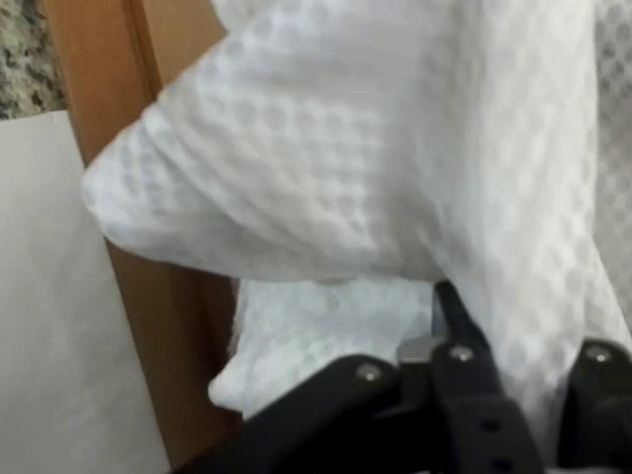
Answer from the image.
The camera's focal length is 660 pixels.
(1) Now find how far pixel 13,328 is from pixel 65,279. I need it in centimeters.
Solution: about 2.9 cm
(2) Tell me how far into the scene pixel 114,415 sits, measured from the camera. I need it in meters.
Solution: about 0.288 m
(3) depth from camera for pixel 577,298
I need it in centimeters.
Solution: about 13.0 cm
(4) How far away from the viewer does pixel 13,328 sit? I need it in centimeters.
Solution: about 25.2 cm
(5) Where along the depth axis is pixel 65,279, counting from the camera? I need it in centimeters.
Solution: about 27.3 cm
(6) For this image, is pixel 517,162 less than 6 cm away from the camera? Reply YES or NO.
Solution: NO
